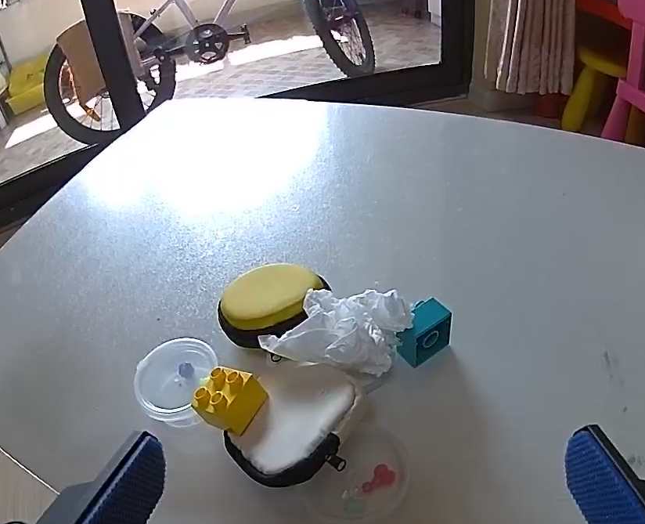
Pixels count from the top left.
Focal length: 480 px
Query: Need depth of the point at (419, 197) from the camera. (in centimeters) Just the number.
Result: 43.7
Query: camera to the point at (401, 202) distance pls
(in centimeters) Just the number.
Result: 43.5
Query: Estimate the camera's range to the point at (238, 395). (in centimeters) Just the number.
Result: 26.1
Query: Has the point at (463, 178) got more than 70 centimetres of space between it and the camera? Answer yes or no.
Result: No
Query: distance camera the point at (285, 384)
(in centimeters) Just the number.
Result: 27.5
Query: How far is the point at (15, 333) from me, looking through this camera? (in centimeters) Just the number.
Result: 38.1
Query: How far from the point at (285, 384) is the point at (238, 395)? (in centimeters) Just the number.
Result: 2.9
